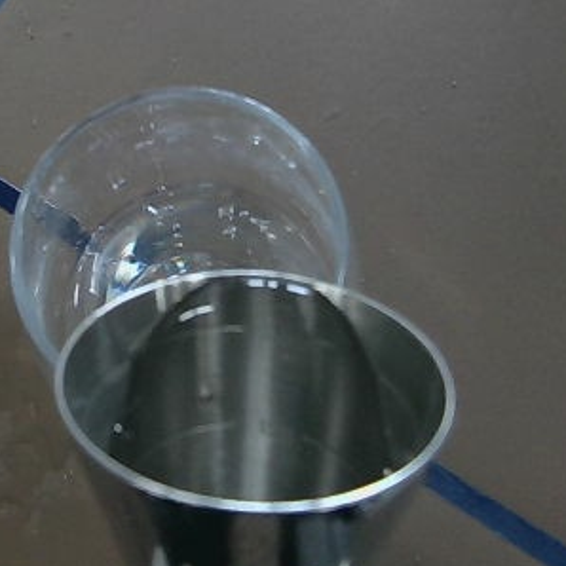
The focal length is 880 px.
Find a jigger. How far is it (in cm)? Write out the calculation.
Position in the image: (211, 382)
Endpoints: (78, 445), (439, 445)
Span in pixels = 439 − 78 = 361 px
Actual span ≈ 8.0 cm
Distance = focal length × actual span ÷ span in pixels = 880 × 8.0 ÷ 361 = 19.5 cm
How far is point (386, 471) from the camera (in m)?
0.21
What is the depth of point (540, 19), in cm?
38.7
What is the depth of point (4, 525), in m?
0.34
